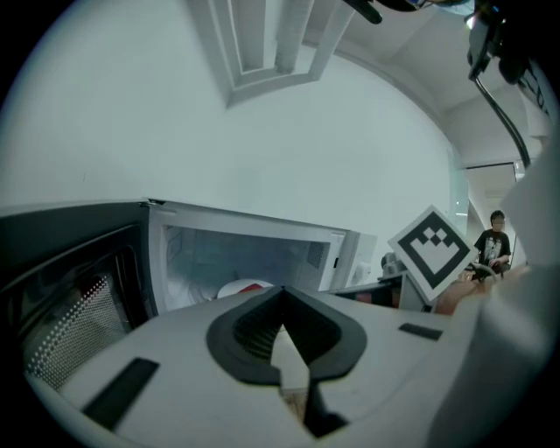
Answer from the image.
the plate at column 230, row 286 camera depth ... 0.284 metres
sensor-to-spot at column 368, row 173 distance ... 0.750 metres
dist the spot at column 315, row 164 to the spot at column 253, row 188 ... 0.374 metres
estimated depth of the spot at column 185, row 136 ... 0.393 metres
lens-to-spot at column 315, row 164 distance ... 0.698 metres
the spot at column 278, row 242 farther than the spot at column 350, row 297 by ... 0.357 metres
